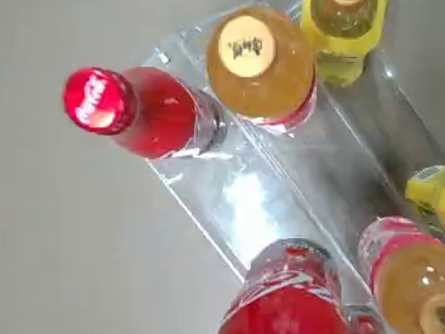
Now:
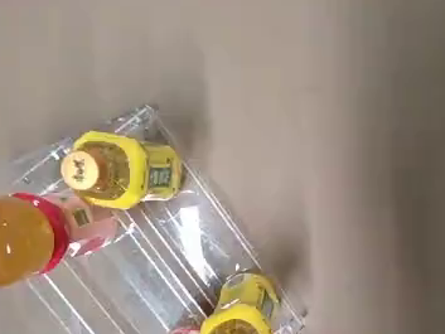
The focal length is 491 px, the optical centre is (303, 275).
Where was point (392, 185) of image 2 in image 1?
out of view
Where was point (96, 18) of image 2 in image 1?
out of view
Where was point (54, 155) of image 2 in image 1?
hidden
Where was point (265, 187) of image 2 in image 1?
out of view
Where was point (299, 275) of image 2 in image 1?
out of view
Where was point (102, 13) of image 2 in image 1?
out of view
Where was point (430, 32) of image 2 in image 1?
out of view
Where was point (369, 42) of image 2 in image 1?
out of view
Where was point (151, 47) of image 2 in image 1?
out of view
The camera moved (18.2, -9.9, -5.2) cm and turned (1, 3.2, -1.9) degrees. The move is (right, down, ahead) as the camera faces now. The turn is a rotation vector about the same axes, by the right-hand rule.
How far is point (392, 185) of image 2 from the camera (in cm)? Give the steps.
Same point in image 1: out of view, so can't triangulate
Estimated depth ≈ 58.2 cm
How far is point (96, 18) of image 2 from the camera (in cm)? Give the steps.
Same point in image 1: out of view, so can't triangulate
Estimated depth ≈ 53.7 cm
